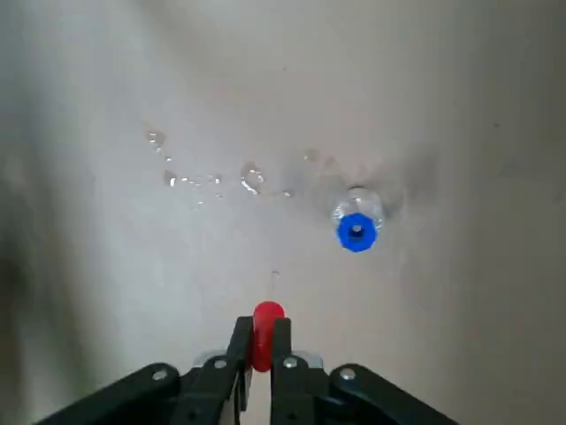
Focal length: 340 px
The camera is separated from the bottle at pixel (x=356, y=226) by 33.1 centimeters.
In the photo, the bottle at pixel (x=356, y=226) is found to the right of the gripper.
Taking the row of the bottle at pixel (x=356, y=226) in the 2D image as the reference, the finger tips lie below it.
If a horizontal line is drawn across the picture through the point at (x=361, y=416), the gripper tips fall above it.
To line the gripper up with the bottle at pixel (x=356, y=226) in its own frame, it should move 7.8 centimeters to the right and 2.2 centimeters up.
